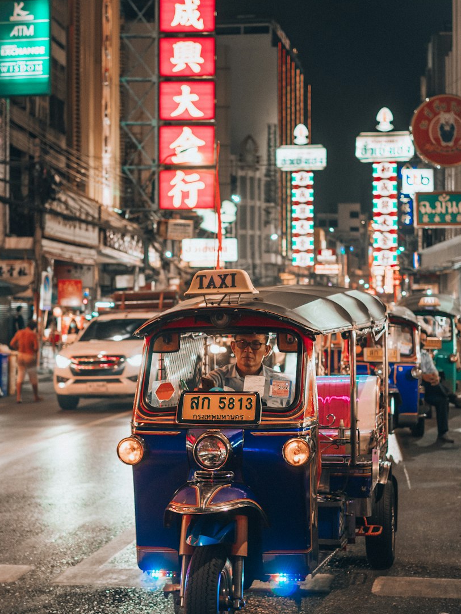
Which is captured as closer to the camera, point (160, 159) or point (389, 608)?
point (389, 608)

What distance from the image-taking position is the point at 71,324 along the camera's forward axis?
34.0 metres

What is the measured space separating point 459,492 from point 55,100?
32.1m

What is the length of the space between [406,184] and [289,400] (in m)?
43.8

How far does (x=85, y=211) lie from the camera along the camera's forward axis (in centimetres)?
3434

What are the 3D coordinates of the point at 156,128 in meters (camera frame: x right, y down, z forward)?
(-3.03, -7.35, 36.50)

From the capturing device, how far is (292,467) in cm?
517

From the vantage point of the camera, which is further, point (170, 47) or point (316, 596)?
point (170, 47)

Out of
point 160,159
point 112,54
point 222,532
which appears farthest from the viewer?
point 112,54

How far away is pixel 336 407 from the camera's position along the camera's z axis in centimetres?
687

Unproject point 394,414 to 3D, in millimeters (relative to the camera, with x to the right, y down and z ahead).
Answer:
(2597, 1700, 13919)

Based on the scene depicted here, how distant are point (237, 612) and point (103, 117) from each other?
41.3 m

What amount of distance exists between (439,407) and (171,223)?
1024 inches

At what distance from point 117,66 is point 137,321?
106 ft

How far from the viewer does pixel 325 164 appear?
45.8m

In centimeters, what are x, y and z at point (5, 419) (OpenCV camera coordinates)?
(-438, 218, 1711)

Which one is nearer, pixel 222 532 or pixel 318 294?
pixel 222 532

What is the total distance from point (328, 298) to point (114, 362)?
12.2 meters

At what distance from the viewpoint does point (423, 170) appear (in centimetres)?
4216

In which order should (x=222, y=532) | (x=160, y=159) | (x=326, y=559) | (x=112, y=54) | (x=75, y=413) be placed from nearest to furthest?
(x=222, y=532) < (x=326, y=559) < (x=75, y=413) < (x=160, y=159) < (x=112, y=54)

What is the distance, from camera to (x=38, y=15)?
2654 centimetres

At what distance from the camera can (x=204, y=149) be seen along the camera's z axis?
34.8m

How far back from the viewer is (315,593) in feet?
20.0
